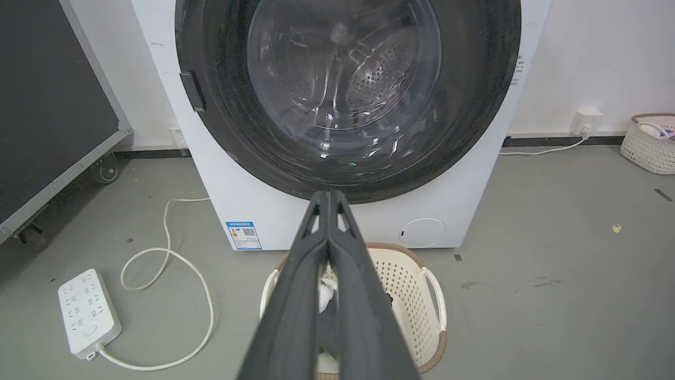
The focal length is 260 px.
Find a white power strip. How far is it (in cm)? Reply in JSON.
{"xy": [92, 325], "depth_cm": 55.8}
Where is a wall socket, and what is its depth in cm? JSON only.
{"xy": [587, 120], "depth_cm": 96.4}
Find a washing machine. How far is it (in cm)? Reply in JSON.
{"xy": [348, 95], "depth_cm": 47.0}
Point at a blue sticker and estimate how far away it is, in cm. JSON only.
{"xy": [242, 230], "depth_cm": 64.6}
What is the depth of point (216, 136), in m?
0.452
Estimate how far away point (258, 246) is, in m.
0.684
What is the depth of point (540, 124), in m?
1.023
